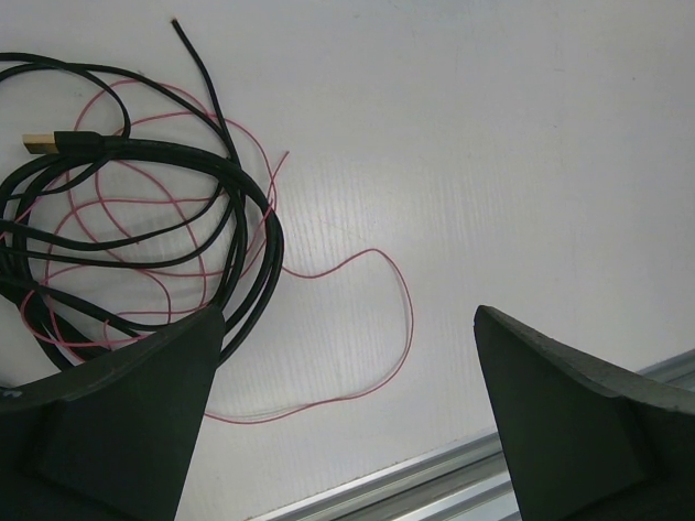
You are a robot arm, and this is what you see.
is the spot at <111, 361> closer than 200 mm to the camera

Yes.

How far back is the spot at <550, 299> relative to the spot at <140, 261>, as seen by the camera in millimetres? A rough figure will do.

106 mm.

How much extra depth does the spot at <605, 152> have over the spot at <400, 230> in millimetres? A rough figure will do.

63 mm.

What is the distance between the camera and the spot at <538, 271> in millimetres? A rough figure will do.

338 mm.

